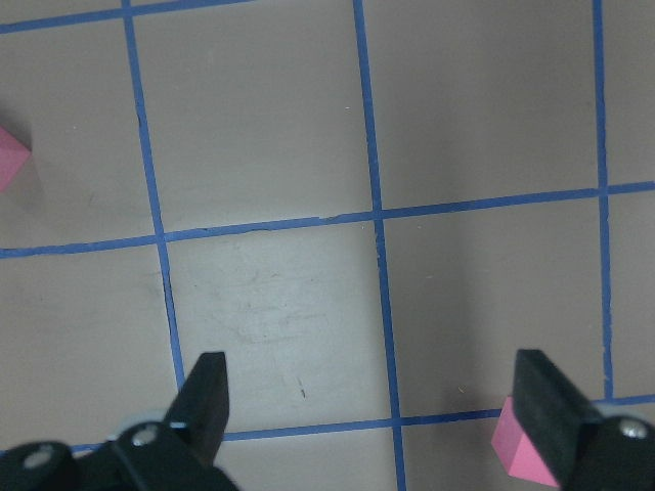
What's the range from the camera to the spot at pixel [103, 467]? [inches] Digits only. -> 3.8
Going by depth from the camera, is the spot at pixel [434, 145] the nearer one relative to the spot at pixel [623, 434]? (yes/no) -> No
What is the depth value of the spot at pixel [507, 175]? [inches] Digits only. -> 20.1
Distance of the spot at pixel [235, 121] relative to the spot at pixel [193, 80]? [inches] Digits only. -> 2.4
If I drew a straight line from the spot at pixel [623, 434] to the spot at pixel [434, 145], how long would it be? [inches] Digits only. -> 17.2
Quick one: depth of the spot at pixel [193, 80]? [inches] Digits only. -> 19.8
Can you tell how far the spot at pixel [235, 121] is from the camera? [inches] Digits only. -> 20.0
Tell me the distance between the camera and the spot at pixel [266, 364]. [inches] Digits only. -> 21.4
